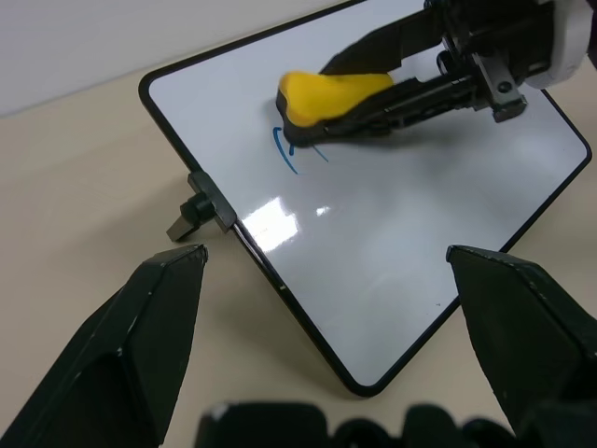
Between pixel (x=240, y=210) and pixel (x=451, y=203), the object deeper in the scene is pixel (x=451, y=203).
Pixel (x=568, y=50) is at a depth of 6 inches.
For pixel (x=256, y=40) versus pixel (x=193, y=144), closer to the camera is pixel (x=193, y=144).
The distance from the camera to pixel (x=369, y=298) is 7 inches.
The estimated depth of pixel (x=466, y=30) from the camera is 7 inches.
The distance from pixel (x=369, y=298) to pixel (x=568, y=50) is 6 inches.
